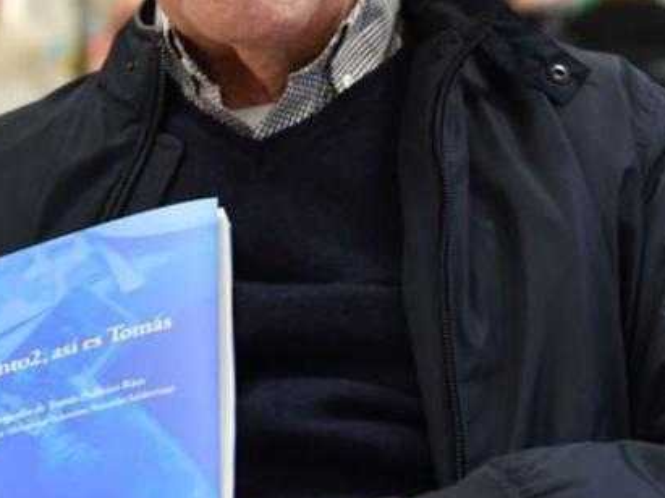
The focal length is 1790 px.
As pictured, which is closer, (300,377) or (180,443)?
(180,443)

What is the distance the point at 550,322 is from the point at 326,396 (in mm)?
167

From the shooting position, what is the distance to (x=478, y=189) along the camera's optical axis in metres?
1.30

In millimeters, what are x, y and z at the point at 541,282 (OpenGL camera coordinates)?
(145, -23, -1239)

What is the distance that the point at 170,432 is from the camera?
1076 millimetres

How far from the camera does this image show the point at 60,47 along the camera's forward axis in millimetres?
4430

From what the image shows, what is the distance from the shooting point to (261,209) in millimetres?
1317

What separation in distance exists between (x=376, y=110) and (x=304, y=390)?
0.23m

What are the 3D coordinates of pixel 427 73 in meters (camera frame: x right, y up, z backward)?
(0.07, 0.13, -1.33)

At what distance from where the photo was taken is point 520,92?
135cm

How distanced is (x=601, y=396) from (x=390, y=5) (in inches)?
14.7

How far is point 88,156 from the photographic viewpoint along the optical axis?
136 cm

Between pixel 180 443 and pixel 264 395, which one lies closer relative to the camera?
pixel 180 443

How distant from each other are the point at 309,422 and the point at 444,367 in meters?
0.10

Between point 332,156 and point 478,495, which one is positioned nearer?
point 478,495

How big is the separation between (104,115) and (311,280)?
22 cm

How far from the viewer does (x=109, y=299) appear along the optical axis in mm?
1130

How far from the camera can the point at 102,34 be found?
168 inches

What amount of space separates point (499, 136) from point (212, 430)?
14.5 inches

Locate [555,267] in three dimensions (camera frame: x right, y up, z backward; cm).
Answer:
(16, -1, -125)

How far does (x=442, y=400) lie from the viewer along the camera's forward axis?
123cm
